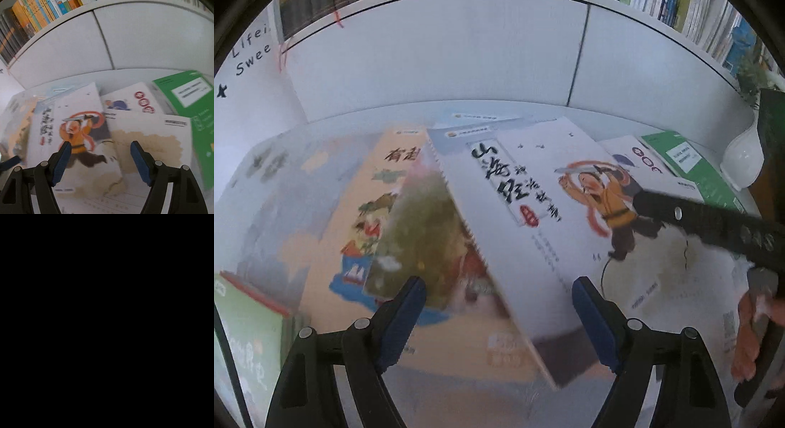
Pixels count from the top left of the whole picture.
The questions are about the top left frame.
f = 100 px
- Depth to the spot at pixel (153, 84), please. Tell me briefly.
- Roughly 18.4cm from the viewpoint.
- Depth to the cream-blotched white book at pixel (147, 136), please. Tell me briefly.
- Roughly 12.3cm from the viewpoint.
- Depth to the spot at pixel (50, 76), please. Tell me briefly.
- Roughly 33.1cm from the viewpoint.
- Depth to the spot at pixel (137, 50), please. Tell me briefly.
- Roughly 21.2cm from the viewpoint.
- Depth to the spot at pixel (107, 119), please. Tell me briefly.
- Roughly 16.0cm from the viewpoint.
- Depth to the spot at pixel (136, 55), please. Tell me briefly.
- Roughly 22.2cm from the viewpoint.
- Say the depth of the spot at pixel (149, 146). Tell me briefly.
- 11.4cm.
